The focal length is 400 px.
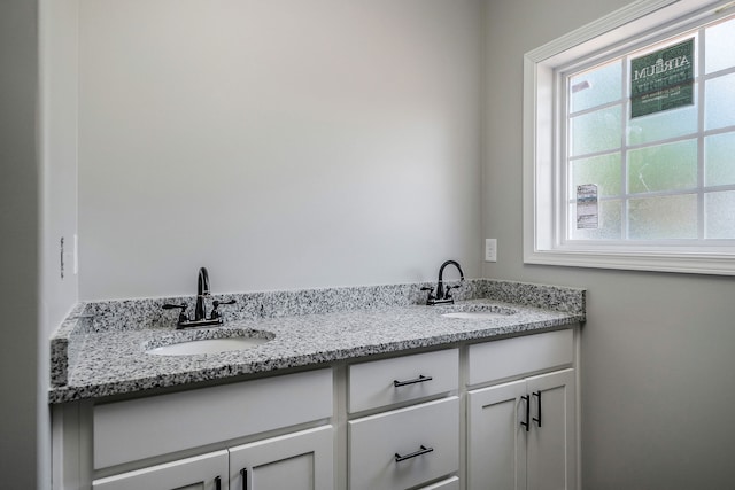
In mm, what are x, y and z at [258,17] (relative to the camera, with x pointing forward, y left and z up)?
(1646, 443, 928)

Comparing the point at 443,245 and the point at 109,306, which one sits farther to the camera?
the point at 443,245

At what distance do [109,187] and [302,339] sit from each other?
2.84 feet

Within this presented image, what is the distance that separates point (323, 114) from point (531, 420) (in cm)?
153

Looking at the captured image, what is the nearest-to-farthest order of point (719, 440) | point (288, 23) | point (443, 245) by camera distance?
point (719, 440) → point (288, 23) → point (443, 245)

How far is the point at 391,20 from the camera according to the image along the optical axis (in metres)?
1.96

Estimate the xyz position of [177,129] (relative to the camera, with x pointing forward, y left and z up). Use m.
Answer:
(1.51, 0.71, 0.43)

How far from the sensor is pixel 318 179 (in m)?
1.77

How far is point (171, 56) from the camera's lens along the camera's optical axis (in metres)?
1.50

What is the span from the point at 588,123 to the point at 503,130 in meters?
0.40

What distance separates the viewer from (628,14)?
1560mm

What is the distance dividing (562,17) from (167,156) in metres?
1.80

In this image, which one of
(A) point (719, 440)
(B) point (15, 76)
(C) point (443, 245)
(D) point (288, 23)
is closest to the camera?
(B) point (15, 76)

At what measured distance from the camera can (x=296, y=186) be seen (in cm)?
172

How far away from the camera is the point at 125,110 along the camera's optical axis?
143 centimetres

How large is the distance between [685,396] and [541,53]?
61.3 inches

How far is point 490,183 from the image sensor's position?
220 cm

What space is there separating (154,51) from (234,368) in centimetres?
120

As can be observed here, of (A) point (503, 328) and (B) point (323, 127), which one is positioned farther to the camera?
(B) point (323, 127)

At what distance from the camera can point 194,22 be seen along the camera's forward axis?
60.4 inches

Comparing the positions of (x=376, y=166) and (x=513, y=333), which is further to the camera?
(x=376, y=166)

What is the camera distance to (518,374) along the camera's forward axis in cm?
156

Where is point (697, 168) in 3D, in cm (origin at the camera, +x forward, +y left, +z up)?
(150, -123, 29)
